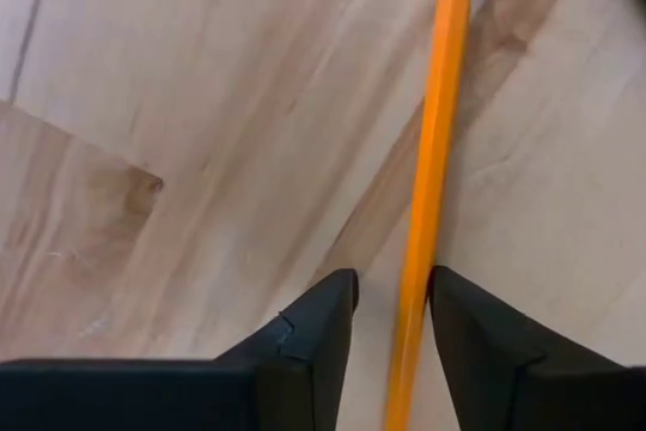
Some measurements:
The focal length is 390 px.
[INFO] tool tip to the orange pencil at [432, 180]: 0.038 m
